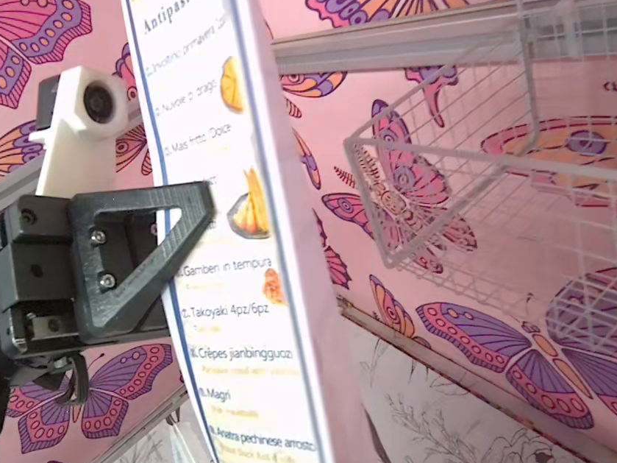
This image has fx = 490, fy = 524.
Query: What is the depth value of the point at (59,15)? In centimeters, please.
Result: 62.9
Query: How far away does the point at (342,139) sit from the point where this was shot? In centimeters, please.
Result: 61.3
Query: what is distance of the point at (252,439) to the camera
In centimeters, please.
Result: 20.5
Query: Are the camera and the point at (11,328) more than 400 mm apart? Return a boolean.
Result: false
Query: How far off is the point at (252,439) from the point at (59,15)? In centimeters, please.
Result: 63.4
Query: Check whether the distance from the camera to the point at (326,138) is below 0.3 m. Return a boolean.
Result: false
